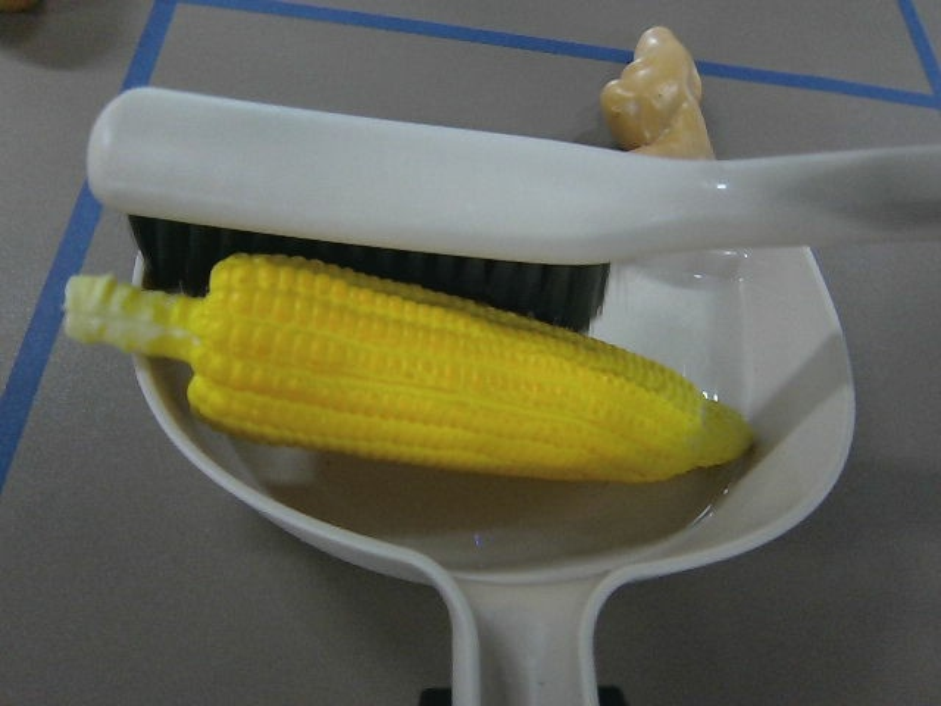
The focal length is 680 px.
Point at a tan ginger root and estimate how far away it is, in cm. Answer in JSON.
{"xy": [652, 111], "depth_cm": 28.8}
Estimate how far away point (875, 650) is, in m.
0.22
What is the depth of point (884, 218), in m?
0.16
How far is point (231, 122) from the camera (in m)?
0.15
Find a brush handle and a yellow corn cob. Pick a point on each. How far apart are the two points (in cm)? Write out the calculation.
Brush handle: pixel (174, 155), depth ≈ 14.8 cm
Yellow corn cob: pixel (309, 353), depth ≈ 16.0 cm
Difference across the image ≈ 5.0 cm
Depth difference = 16.0 - 14.8 = 1.2 cm
Total distance = √(difference across the image² + depth difference²) = √(5.0² + 1.2²) = 5.1 cm
